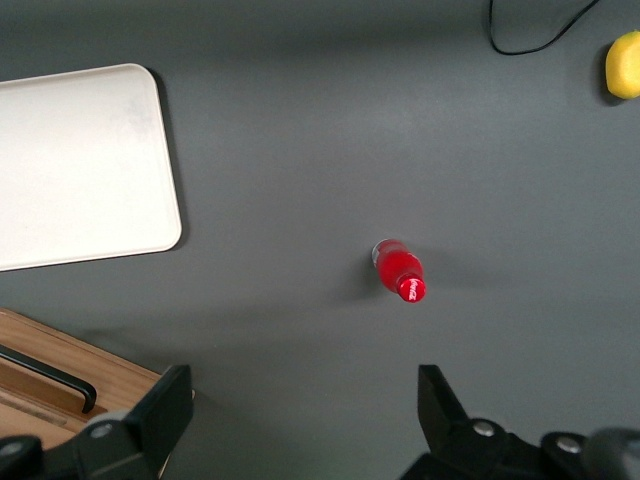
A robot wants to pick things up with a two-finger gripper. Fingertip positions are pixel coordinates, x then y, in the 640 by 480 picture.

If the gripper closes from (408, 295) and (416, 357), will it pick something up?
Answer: No

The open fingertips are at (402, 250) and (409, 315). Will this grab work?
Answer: Yes

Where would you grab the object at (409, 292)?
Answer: [[378, 280], [437, 274]]

